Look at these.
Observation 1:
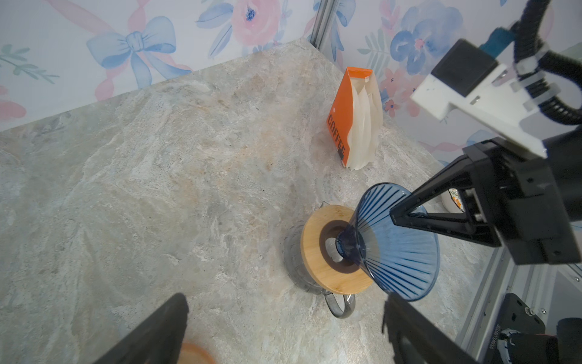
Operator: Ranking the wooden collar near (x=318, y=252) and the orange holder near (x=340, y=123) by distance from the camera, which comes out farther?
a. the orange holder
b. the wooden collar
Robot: a.
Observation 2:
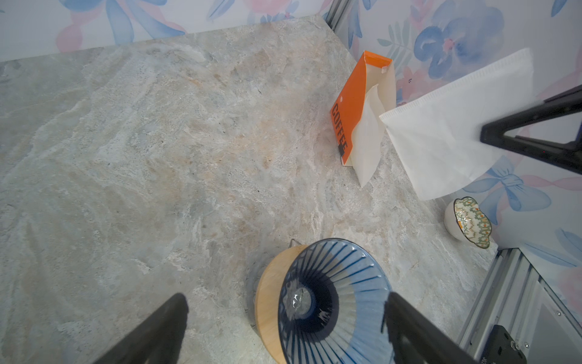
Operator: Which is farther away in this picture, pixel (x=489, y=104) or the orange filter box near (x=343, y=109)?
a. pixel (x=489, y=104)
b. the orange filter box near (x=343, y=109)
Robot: b.
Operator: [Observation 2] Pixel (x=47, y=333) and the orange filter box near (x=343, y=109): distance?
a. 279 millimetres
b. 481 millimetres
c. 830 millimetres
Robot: b.
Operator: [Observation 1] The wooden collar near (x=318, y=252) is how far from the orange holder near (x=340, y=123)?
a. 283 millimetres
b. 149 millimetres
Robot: a.
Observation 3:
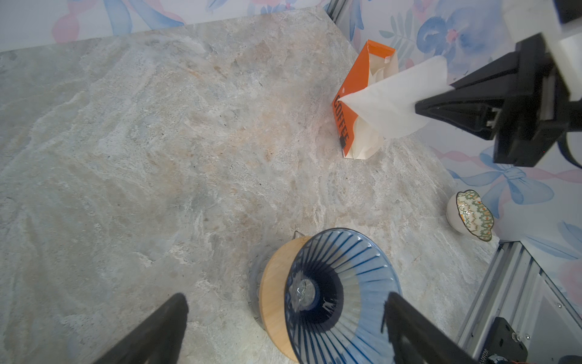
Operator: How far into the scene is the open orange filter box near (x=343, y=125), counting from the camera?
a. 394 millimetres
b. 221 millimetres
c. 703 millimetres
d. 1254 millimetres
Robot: a.
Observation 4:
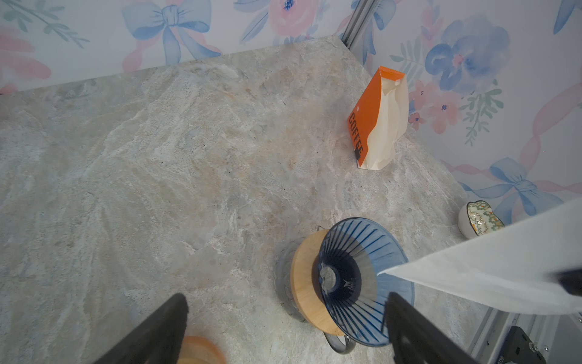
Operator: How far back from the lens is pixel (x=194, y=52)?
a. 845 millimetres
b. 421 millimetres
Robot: b.
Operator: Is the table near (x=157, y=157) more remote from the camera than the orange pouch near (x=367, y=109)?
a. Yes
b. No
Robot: b.
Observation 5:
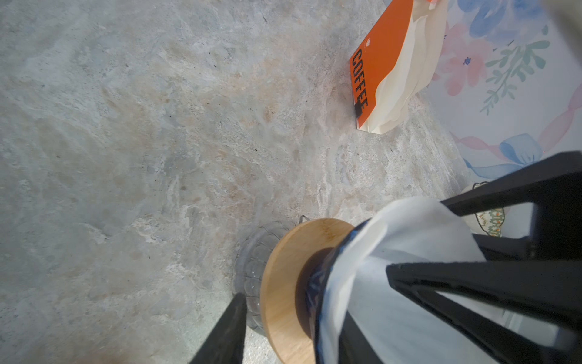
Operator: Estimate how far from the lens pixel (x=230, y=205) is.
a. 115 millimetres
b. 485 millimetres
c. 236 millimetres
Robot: c.
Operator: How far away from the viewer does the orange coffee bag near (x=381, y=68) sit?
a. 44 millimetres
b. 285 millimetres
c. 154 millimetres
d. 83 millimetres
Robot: b.
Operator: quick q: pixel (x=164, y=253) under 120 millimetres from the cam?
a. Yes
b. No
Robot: b.
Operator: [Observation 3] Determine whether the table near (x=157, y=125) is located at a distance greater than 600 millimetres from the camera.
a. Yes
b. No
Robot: b.
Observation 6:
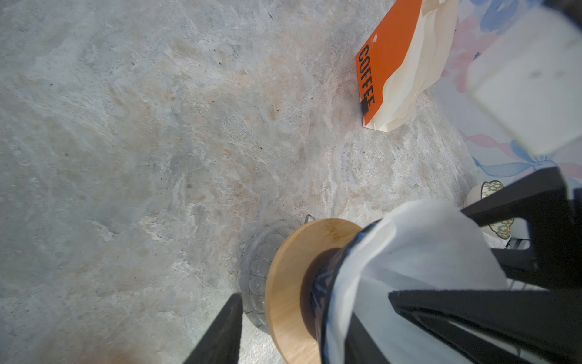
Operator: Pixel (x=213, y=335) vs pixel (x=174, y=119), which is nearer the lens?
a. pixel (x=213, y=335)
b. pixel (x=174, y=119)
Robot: a.
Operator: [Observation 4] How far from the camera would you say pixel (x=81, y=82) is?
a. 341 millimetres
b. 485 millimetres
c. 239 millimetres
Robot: a.
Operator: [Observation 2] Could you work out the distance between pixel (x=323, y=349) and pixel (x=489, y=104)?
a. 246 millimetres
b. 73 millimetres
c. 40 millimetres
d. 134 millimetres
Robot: a.
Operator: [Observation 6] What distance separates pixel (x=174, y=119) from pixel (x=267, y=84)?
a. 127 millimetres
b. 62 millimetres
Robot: a.
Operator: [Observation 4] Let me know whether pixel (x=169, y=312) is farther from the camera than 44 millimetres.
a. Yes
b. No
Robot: a.
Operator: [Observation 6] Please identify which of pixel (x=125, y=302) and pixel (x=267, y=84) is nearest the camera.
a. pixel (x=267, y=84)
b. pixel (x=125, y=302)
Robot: b.
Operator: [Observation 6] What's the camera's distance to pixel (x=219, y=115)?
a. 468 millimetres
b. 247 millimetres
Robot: b.
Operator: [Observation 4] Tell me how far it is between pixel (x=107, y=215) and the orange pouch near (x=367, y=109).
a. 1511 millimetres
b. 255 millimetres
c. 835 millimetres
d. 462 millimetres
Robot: d.
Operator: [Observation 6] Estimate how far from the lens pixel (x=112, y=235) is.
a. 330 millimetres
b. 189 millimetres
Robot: b.
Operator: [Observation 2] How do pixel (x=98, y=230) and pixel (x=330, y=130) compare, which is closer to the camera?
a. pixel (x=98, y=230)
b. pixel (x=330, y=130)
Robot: a.
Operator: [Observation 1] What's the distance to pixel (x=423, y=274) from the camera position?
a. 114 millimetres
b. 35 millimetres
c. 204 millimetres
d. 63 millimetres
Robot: c.
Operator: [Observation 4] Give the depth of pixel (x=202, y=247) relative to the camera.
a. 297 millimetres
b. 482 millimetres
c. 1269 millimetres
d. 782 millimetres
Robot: a.
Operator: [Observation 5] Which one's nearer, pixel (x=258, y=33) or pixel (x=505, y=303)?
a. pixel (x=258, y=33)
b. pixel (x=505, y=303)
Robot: b.
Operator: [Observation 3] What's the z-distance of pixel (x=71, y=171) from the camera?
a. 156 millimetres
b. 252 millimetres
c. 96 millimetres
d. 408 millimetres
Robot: b.
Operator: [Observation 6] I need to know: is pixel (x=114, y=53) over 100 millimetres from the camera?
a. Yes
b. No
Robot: a.
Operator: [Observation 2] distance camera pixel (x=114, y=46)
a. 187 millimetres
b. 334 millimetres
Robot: b.
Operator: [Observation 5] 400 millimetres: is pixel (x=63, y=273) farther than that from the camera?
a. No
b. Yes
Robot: a.
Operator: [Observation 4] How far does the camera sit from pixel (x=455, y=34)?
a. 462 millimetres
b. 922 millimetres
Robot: a.
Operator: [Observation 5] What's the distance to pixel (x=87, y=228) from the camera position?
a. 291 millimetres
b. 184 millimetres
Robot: b.
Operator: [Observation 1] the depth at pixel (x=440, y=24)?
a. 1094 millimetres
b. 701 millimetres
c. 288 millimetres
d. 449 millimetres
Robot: d.
